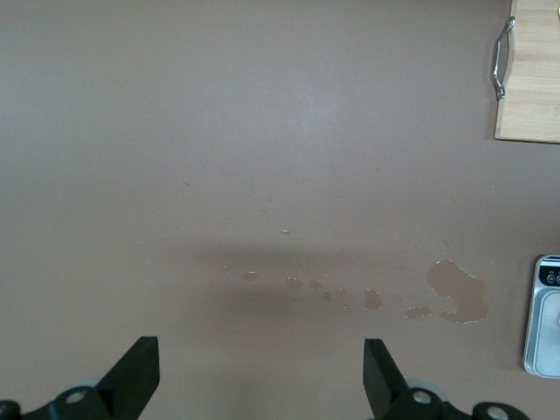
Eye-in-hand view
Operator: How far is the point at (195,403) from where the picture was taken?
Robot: ~24.0 in
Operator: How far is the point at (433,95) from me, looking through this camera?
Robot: ~21.1 in
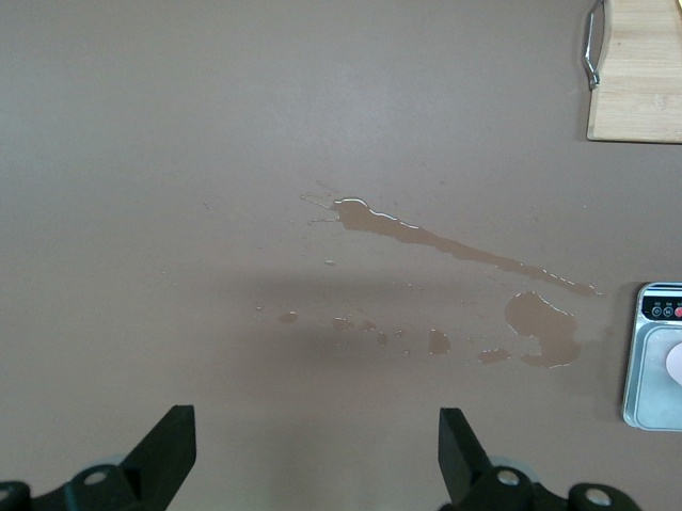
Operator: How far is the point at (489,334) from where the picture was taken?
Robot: ~22.1 in
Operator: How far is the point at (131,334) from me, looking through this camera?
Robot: ~22.9 in
